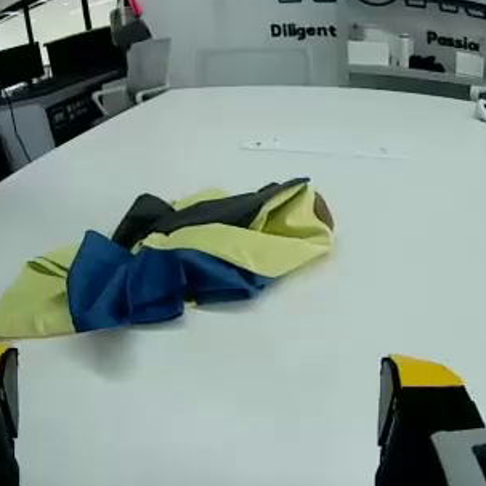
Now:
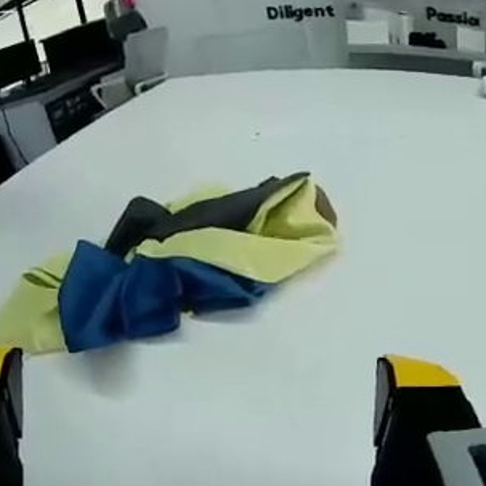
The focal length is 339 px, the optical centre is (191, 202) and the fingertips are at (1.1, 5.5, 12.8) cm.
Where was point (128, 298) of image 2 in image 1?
[133, 286]
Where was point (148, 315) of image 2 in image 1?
[152, 302]
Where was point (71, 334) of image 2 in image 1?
[78, 314]
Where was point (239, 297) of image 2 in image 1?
[241, 289]
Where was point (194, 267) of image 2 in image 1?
[199, 258]
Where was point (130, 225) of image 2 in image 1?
[135, 220]
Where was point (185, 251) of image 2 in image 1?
[190, 243]
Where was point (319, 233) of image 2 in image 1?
[318, 234]
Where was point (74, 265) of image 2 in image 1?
[82, 253]
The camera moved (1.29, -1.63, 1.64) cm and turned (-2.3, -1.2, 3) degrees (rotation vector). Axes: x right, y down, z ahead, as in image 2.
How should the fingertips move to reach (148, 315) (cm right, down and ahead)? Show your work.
Same point in image 1: (152, 302)
Lens distortion: small
Without the rotation = (152, 302) rotated by (2.3, 1.2, -3) degrees = (164, 289)
Shift in y = 289 - 315 = -26 px
Pixels from centre = 289 - 202 = 87 px
Depth = (focal length × move down - pixels from centre × move ahead) / shift = (339 × (-1.63) - 87 × 1.64) / (-26) = (-552.57 - 142.68) / (-26) = -695.25 / (-26) = 26.7 cm
Right of the camera ≈ -3.6 cm
Down from the camera ≈ 9.3 cm
Offset = (right, down, depth) - fingertips = (-3.6, 9.3, 26.7) - (1.1, 5.5, 12.8) = (-4.7, 3.8, 13.9) cm
Between the fingers? no
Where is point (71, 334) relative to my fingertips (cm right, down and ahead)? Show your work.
Same point in image 1: (78, 314)
Lens distortion: too large to triangulate
Depth by eye ≈ 21.6 cm
Right of the camera ≈ -8.5 cm
Down from the camera ≈ 9.3 cm
Offset = (right, down, depth) - fingertips = (-8.5, 9.3, 21.6) - (1.1, 5.5, 12.8) = (-9.6, 3.8, 8.8) cm
Between the fingers? no
